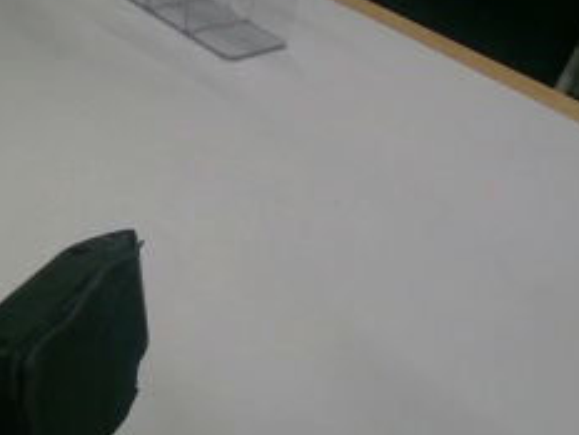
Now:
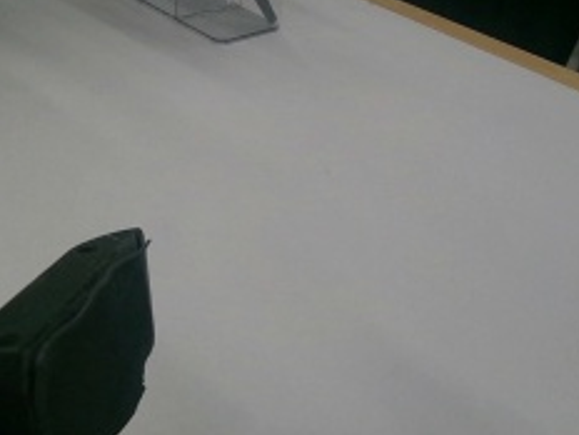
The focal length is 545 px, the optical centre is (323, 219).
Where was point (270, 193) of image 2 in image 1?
[279, 222]
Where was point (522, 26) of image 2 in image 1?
[517, 40]
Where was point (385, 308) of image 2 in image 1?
[392, 347]
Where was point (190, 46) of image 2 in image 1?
[199, 60]
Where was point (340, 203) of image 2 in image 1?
[348, 234]
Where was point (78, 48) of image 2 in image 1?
[86, 59]
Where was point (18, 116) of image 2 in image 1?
[27, 130]
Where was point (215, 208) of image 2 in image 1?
[225, 236]
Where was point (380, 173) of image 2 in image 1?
[387, 203]
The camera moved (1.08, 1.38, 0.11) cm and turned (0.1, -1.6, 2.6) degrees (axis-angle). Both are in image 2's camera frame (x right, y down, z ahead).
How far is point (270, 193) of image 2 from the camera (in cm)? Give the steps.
In image 1: (279, 222)
Lens distortion: small
With the camera's turn undone = (279, 222) rotated by (-0.1, 1.6, -2.6) degrees = (294, 225)
Disparity in y = 225 - 193 = 32 px
Pixels from centre = 225 - 219 = 6 px
Depth = (focal length · move down - pixels from centre · move ahead) / disparity = (545 · 1.38 - 6 · 0.11) / 32 = (752.1 - 0.66) / 32 = 751.44 / 32 = 23.5 cm
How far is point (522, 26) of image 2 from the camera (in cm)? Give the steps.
In image 1: (517, 40)
Lens distortion: small
With the camera's turn undone = (517, 40) rotated by (-0.1, 1.6, -2.6) degrees = (526, 30)
Disparity in x = 526 - 522 = 4 px, too small to triangulate
Estimated depth ≈ 158.2 cm
